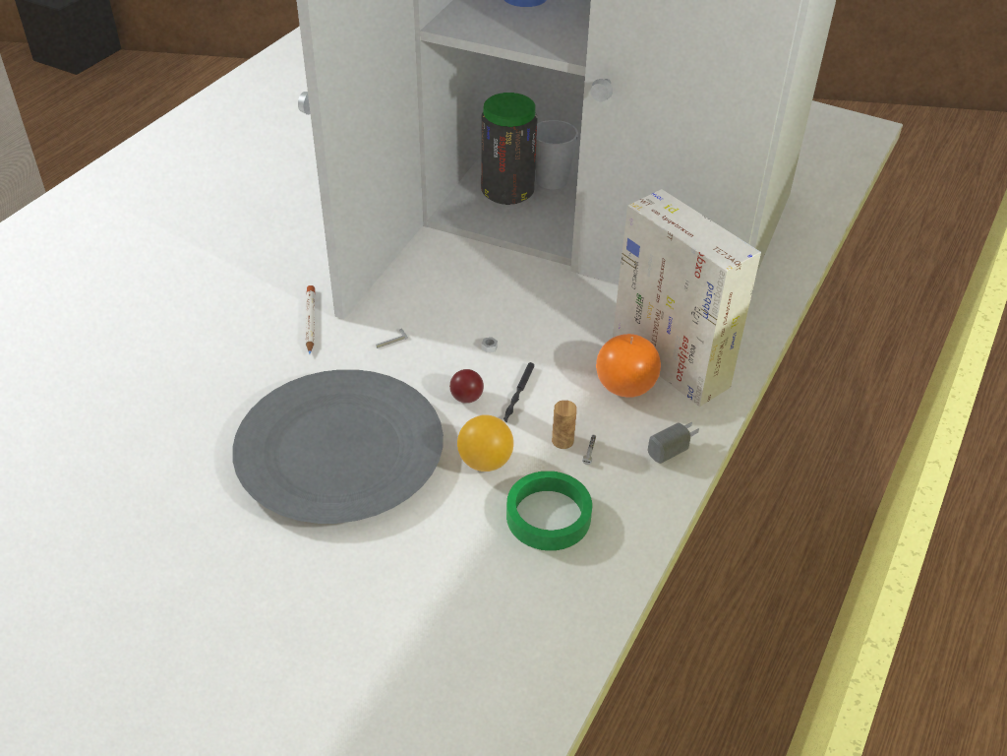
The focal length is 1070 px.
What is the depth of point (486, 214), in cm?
162.7
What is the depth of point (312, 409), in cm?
133.3
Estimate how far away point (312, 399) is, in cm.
134.0
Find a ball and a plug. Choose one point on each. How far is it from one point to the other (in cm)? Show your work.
Ball: at (485, 443), depth ~ 122.5 cm
Plug: at (670, 442), depth ~ 126.5 cm
Offset in the image plane ~ 21.7 cm
Depth offset = 126.5 - 122.5 = 4.0 cm
Total distance = sqrt(offset in the image plane**2 + depth offset**2) = sqrt(21.7**2 + 4.0**2) = 22.1 cm
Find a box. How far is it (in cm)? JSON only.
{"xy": [684, 292], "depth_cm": 127.9}
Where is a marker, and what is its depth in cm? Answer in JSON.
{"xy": [310, 318], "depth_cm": 144.8}
